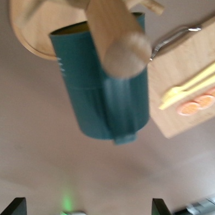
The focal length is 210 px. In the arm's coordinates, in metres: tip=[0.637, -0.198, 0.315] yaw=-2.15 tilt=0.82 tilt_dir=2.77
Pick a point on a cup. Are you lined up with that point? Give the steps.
Cup: pixel (104, 90)
Going straight down, the gripper lands at: (55, 29)
Offset right in the picture ≈ 0.025 m
Offset up in the picture ≈ 0.066 m (measured parallel to the ground, though from here the point appears below the landing spot)
Picture right, in the arm's axes = (cos(yaw), sin(yaw)) = (cos(-2.15), sin(-2.15)) = (-0.547, -0.837)
Picture up, in the arm's axes = (-sin(yaw), cos(yaw)) = (0.837, -0.547)
Move = offset right × picture right + offset up × picture up = 0.025 × (-0.547, -0.837) + 0.066 × (0.837, -0.547) = (0.042, -0.057) m
Target = tip + move = (0.637, -0.198) + (0.042, -0.057) = (0.679, -0.255) m
Distance to move = √(0.042² + (-0.057)²) = 0.071 m
Lined up (within 0.02 m)? 0.071 ≥ 0.02, so no
